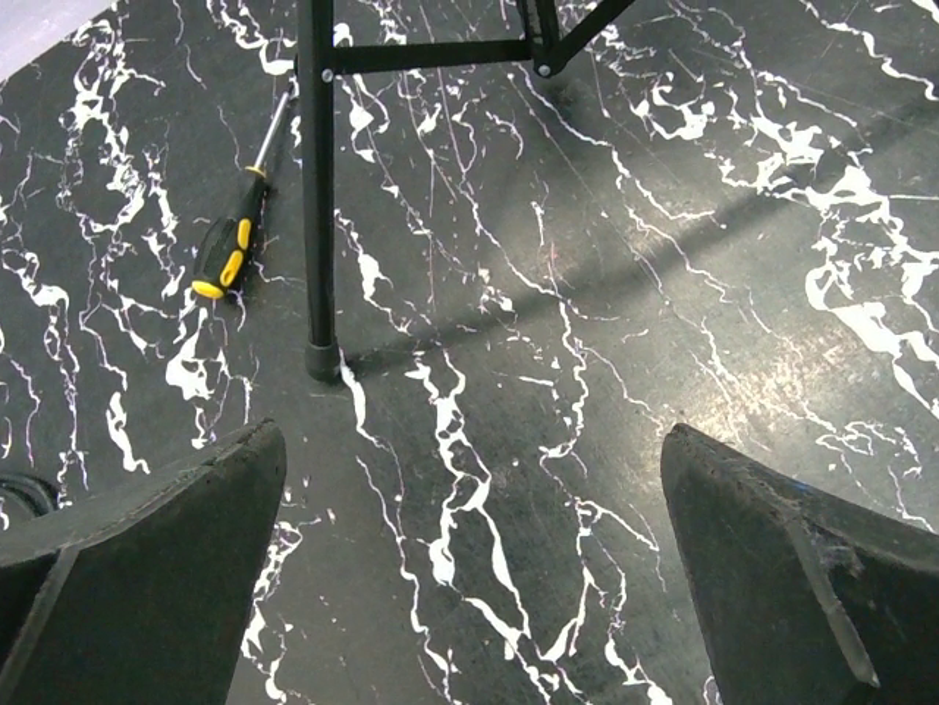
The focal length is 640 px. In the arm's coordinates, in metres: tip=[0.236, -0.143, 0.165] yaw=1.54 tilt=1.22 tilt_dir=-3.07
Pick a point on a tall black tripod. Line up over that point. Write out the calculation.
Tall black tripod: at (546, 47)
Going straight down, the gripper lands at: (566, 503)
Gap right in the image: about 0.005 m (measured parallel to the ground, though from here the point appears left of the landing spot)
Gap up in the image: about 0.227 m
Image right, in the arm's axes = (cos(yaw), sin(yaw)) = (cos(1.54), sin(1.54)) = (0.031, 1.000)
Image up, in the arm's axes = (-sin(yaw), cos(yaw)) = (-1.000, 0.031)
Move = gap right * image right + gap up * image up = 0.005 * (0.031, 1.000) + 0.227 * (-1.000, 0.031) = (-0.227, 0.012) m
New position = tip + move = (0.236, -0.143) + (-0.227, 0.012) = (0.009, -0.131) m
Length of the move = sqrt((-0.227)^2 + 0.012^2) = 0.227 m
Lined up to begin with (within 0.02 m)? 0.227 >= 0.02, so no
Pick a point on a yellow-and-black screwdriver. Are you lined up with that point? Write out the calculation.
Yellow-and-black screwdriver: at (231, 234)
Going straight down, the gripper lands at: (566, 503)
Gap right in the image: about -0.189 m
Gap up in the image: about 0.158 m
Image right, in the arm's axes = (cos(yaw), sin(yaw)) = (cos(1.54), sin(1.54)) = (0.031, 1.000)
Image up, in the arm's axes = (-sin(yaw), cos(yaw)) = (-1.000, 0.031)
Move = gap right * image right + gap up * image up = -0.189 * (0.031, 1.000) + 0.158 * (-1.000, 0.031) = (-0.164, -0.184) m
New position = tip + move = (0.236, -0.143) + (-0.164, -0.184) = (0.072, -0.327) m
Length of the move = sqrt((-0.164)^2 + (-0.184)^2) = 0.246 m
Lined up (within 0.02 m)? 0.246 >= 0.02, so no
